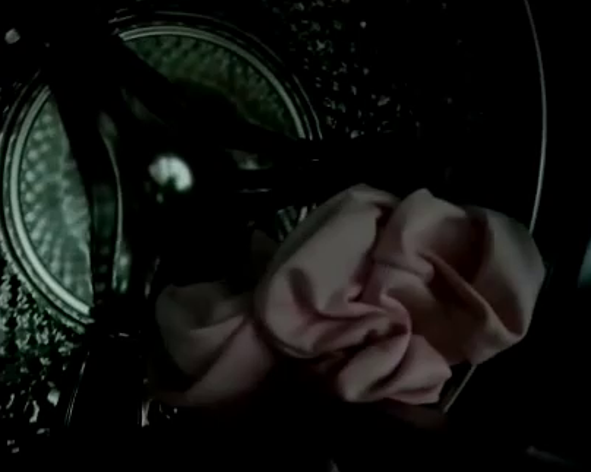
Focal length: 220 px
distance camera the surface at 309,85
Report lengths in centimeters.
34.3
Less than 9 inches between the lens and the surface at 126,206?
no
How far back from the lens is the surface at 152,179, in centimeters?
32.8
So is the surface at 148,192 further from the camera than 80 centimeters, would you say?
no
